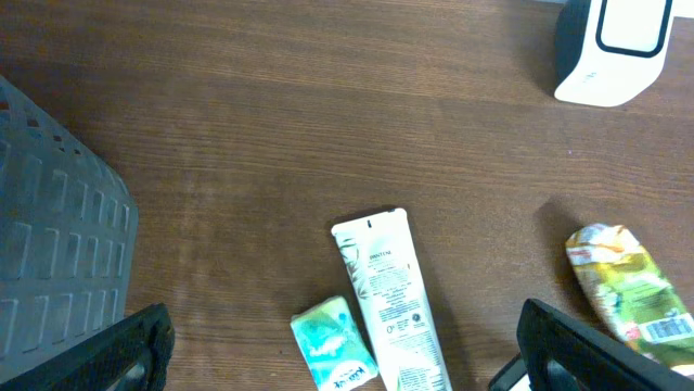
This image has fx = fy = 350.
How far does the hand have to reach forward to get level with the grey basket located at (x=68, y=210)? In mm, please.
117

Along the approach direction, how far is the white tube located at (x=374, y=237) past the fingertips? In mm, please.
215

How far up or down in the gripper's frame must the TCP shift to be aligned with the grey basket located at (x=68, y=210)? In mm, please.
down 30

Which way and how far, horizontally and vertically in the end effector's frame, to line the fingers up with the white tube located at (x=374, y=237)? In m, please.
right 0.025, down 0.111

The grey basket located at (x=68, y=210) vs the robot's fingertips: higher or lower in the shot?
Higher

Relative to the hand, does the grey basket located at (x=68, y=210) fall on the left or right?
left

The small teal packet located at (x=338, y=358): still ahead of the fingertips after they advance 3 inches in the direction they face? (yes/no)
Yes

